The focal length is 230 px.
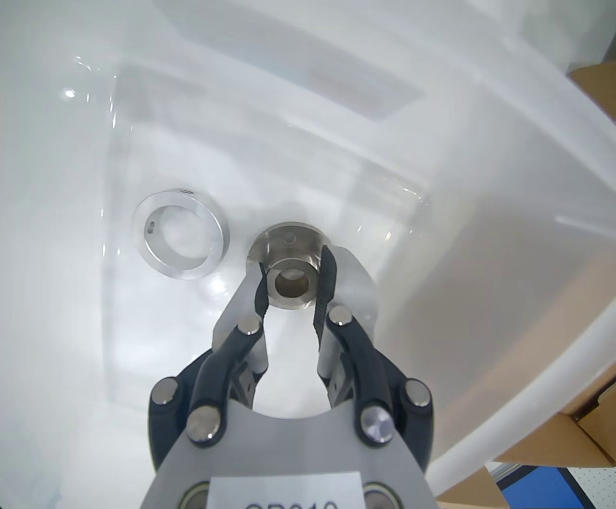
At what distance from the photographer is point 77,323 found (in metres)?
0.174

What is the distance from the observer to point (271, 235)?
0.126 metres

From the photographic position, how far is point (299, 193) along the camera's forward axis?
13.9cm

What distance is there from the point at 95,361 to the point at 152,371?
50mm

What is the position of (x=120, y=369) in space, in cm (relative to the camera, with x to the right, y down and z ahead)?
(-15.5, 10.0, 19.6)

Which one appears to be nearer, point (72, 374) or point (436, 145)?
point (436, 145)

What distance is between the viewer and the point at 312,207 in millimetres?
142

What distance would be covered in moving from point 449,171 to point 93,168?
0.211m

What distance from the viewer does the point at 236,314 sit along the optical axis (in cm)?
9.1

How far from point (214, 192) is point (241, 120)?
0.043 m

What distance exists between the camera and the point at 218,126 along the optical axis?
0.405 ft

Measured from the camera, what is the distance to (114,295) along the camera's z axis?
0.542ft

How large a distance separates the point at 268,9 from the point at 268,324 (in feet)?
0.615

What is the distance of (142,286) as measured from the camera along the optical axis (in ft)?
0.534

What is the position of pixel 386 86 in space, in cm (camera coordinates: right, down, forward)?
(4.6, -8.8, 11.6)

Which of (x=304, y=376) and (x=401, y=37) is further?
(x=304, y=376)

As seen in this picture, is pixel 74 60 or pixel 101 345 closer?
pixel 74 60
